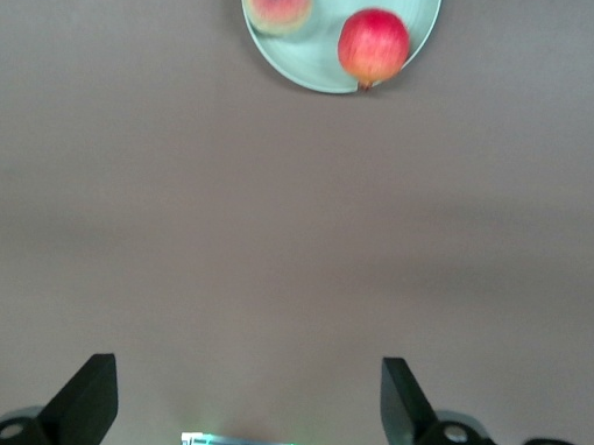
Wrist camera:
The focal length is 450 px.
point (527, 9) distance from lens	52.5 cm
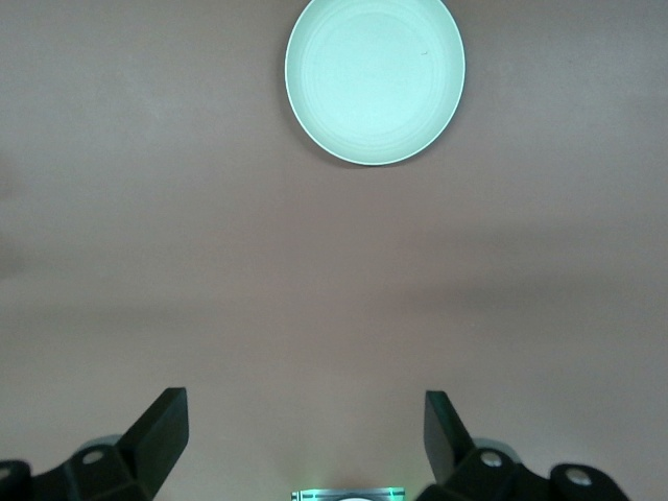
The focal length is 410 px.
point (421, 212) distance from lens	57.4 cm
